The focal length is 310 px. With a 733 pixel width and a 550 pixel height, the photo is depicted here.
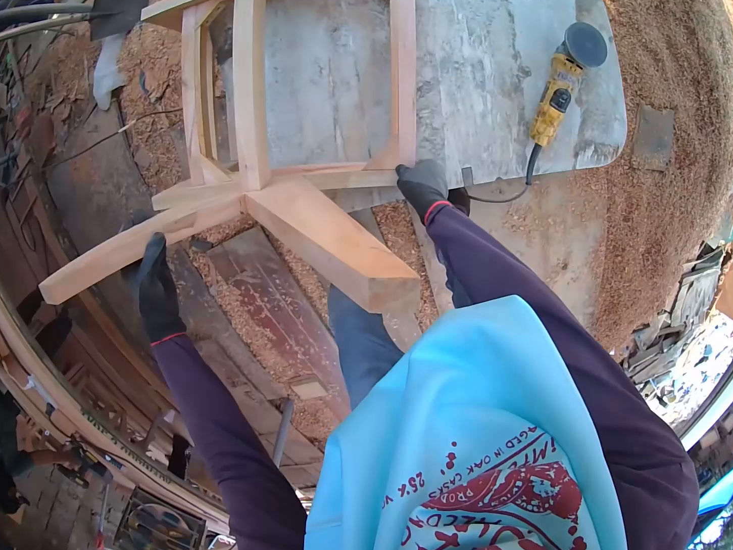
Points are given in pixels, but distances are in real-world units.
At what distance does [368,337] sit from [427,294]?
27.20 inches

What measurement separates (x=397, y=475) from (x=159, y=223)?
409 millimetres

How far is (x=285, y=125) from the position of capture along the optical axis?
0.588 metres

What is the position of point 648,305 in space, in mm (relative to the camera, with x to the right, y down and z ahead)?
(1649, 179, 1246)

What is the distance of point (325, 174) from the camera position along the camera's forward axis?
0.579 m

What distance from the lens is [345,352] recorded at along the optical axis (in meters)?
0.640

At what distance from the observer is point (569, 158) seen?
555mm

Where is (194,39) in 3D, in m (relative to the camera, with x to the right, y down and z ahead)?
(-0.357, -0.476, 0.419)

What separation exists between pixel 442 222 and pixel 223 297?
112.5 centimetres

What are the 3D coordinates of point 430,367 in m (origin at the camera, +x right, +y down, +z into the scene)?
(0.048, 0.071, 0.228)

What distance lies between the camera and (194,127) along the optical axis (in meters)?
0.512

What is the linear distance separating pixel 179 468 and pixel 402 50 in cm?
279.1

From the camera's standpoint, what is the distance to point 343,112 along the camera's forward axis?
1.875 ft

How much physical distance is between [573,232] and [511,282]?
99.0 centimetres

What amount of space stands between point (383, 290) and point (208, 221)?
1.072ft

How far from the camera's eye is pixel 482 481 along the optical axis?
0.437 feet

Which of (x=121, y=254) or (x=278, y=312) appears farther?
(x=278, y=312)

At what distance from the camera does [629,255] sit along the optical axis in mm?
1021

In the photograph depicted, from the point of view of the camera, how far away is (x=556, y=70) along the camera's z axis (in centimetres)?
42.2
